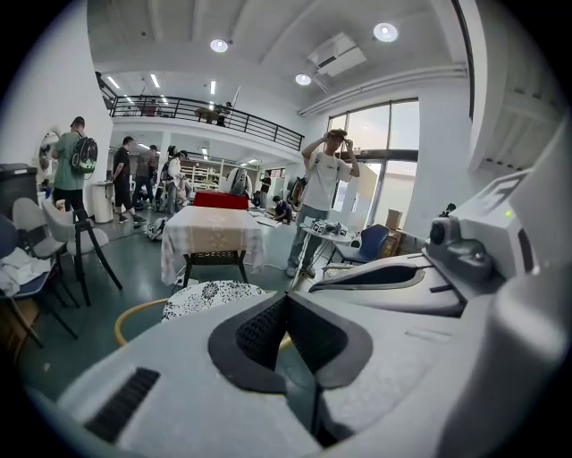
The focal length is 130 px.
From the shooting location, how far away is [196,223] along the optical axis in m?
0.762

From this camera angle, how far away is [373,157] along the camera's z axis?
332.7 centimetres

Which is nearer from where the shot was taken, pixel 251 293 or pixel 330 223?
pixel 251 293

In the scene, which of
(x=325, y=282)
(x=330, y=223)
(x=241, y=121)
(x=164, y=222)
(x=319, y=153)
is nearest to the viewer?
(x=325, y=282)

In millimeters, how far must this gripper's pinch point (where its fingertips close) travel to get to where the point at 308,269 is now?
1681

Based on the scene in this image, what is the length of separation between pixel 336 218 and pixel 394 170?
2218 mm

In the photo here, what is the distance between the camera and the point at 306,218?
130.6cm

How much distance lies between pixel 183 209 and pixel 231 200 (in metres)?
0.820

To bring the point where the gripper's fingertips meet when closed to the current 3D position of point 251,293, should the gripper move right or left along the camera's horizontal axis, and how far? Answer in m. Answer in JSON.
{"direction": "left", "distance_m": 0.163}

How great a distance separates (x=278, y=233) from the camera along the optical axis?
10.004 ft

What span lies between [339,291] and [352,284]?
1.18 inches

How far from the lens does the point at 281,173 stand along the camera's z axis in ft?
20.796

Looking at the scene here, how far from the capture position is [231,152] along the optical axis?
4879 millimetres

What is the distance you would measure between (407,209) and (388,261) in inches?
154.17

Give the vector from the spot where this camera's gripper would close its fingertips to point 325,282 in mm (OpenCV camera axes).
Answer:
(29, -1, 7)

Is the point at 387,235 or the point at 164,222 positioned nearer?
the point at 387,235

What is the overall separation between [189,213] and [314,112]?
5.866m

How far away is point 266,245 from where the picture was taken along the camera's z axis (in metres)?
2.282

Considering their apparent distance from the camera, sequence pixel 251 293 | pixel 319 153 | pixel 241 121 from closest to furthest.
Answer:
1. pixel 251 293
2. pixel 319 153
3. pixel 241 121

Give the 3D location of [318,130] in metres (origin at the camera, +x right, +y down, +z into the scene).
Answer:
(1.330, -3.942, 4.778)

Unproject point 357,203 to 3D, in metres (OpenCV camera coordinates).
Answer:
(1.756, -0.554, 3.054)

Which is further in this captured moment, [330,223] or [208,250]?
[330,223]

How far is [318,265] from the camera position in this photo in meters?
1.954

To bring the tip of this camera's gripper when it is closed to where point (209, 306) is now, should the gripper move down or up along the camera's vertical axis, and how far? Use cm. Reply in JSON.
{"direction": "down", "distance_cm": 27.4}

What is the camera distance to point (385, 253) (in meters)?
2.657

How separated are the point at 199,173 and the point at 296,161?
151.56 inches

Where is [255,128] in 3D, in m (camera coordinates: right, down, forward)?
(-1.154, -3.645, 4.320)
